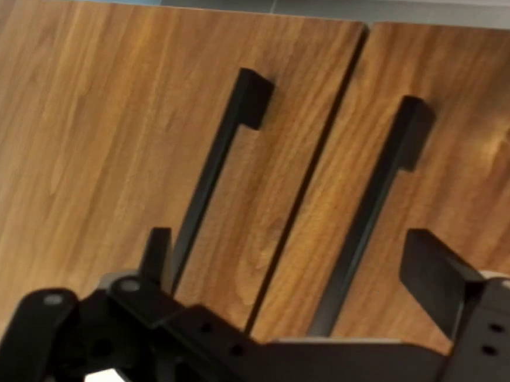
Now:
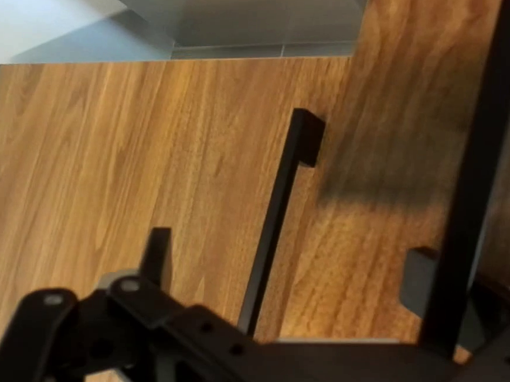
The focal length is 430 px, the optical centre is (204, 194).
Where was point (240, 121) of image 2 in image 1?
[196, 76]
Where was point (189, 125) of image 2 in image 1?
[147, 75]
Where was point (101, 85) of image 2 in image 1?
[69, 25]
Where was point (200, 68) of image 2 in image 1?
[165, 15]
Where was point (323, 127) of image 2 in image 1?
[272, 90]
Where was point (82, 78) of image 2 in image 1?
[52, 16]
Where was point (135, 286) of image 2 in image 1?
on the gripper
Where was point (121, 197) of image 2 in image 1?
[78, 143]
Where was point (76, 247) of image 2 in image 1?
[33, 189]
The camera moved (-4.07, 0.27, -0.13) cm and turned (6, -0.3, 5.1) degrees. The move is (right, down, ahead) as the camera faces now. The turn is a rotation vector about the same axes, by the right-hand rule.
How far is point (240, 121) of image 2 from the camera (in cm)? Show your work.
Same point in image 1: (196, 76)
Lens distortion: small
Without the rotation = (196, 76) rotated by (-6, 0.3, -5.1) degrees = (190, 124)
Parallax in x = 190 - 240 = -50 px
Pixels from centre = 190 - 204 = -14 px
Depth = (focal length · move right - pixels from centre · move ahead) / parallax = (430 · (-4.07) - (-14) · (-0.13)) / (-50) = (-1750.1 - 1.82) / (-50) = -1751.92 / (-50) = 35.0 cm
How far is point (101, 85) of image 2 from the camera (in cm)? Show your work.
Same point in image 1: (69, 25)
Lens distortion: small
Without the rotation = (69, 25) rotated by (-6, 0.3, -5.1) degrees = (64, 87)
Parallax in x = 64 - 101 = -37 px
Pixels from centre = 64 - 204 = -140 px
Depth = (focal length · move right - pixels from centre · move ahead) / parallax = (430 · (-4.07) - (-140) · (-0.13)) / (-37) = (-1750.1 - 18.2) / (-37) = -1768.3 / (-37) = 47.8 cm
